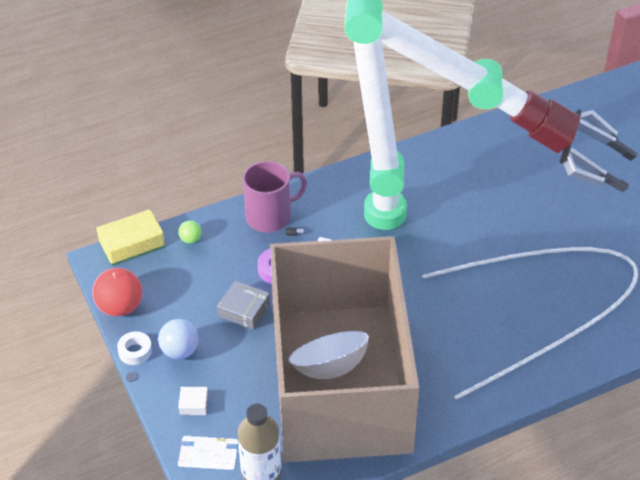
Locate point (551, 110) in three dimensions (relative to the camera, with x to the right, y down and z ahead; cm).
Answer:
(38.9, -21.8, 206.1)

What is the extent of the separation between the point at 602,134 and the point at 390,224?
0.401 metres

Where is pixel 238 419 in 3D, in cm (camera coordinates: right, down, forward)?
(-12.9, 28.3, 193.3)

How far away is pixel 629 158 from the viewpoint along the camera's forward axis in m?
2.136

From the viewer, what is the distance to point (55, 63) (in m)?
3.734

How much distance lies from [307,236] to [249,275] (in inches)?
5.38

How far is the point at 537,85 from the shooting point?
3646 mm

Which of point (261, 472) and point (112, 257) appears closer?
point (261, 472)

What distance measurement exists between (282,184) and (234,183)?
46.03 inches

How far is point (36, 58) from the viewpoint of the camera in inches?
147.69

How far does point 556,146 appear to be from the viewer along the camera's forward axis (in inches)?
81.87

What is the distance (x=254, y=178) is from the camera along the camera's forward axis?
7.248 feet

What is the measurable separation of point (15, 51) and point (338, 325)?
2.102m

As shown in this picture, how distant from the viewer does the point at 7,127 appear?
353.6 cm

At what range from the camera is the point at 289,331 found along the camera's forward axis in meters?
2.049

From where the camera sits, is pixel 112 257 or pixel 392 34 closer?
pixel 392 34

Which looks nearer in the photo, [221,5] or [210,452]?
[210,452]
